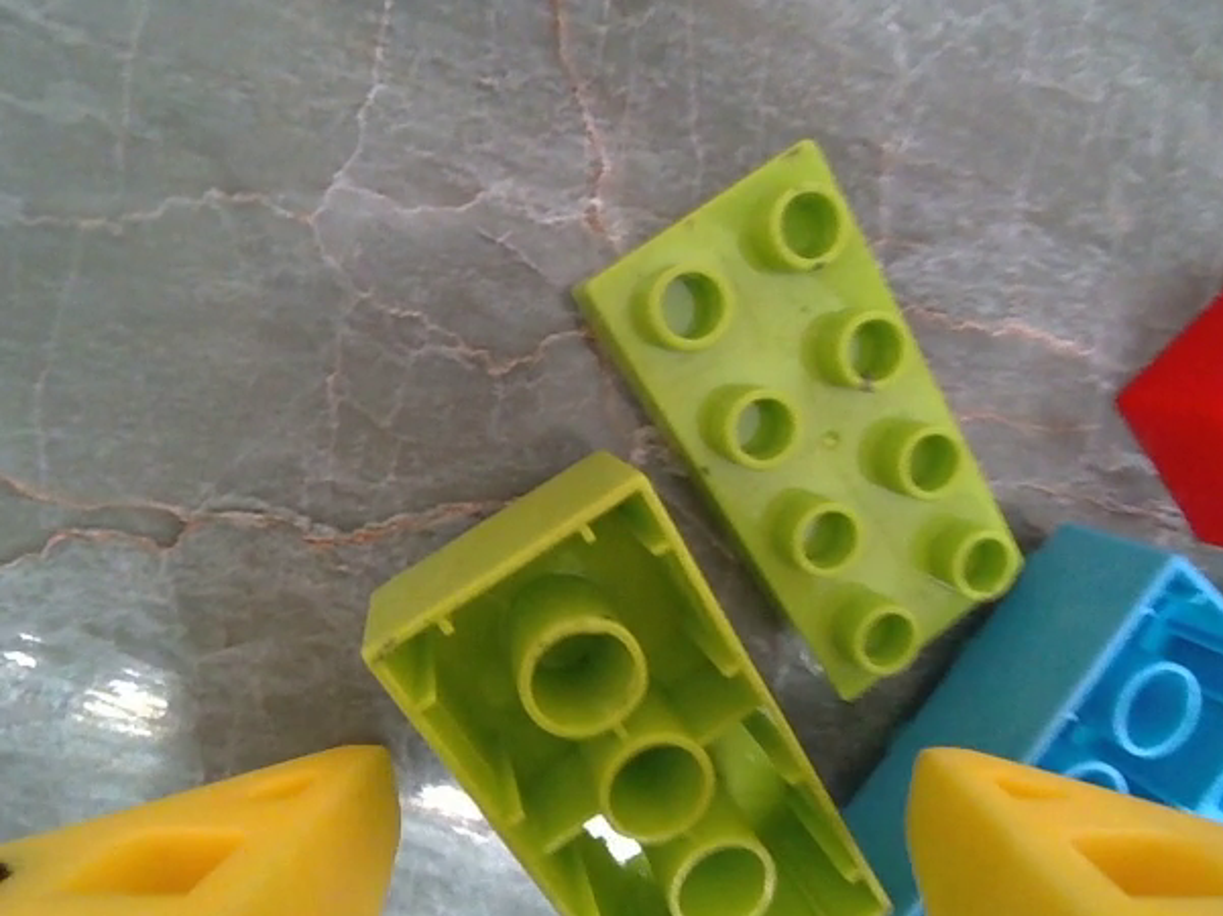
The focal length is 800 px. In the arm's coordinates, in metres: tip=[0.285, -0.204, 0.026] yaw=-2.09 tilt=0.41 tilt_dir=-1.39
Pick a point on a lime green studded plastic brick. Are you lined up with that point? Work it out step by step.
Lime green studded plastic brick: at (580, 570)
Where the gripper would land: (651, 786)
Error right in the picture ~ -0.007 m
Error up in the picture ~ 0.026 m
Picture right, in the arm's axes = (cos(yaw), sin(yaw)) = (cos(-2.09), sin(-2.09)) = (-0.496, -0.868)
Picture up, in the arm's axes = (-sin(yaw), cos(yaw)) = (0.868, -0.496)
Move = error right * picture right + error up * picture up = -0.007 * (-0.496, -0.868) + 0.026 * (0.868, -0.496) = (0.026, -0.007) m
New position = tip + move = (0.285, -0.204) + (0.026, -0.007) = (0.311, -0.211) m
Length of the move = sqrt(0.026**2 + (-0.007)**2) = 0.027 m
Lined up (within 0.02 m)? 0.027 >= 0.02, so no
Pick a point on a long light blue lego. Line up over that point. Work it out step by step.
Long light blue lego: at (1114, 672)
Where the gripper would land: (651, 786)
Error right in the picture ~ 0.061 m
Error up in the picture ~ 0.008 m
Picture right, in the arm's axes = (cos(yaw), sin(yaw)) = (cos(-2.09), sin(-2.09)) = (-0.496, -0.868)
Picture up, in the arm's axes = (-sin(yaw), cos(yaw)) = (0.868, -0.496)
Move = error right * picture right + error up * picture up = 0.061 * (-0.496, -0.868) + 0.008 * (0.868, -0.496) = (-0.023, -0.057) m
New position = tip + move = (0.285, -0.204) + (-0.023, -0.057) = (0.262, -0.261) m
Length of the move = sqrt((-0.023)**2 + (-0.057)**2) = 0.061 m
Already lined up (within 0.02 m)? 0.061 >= 0.02, so no
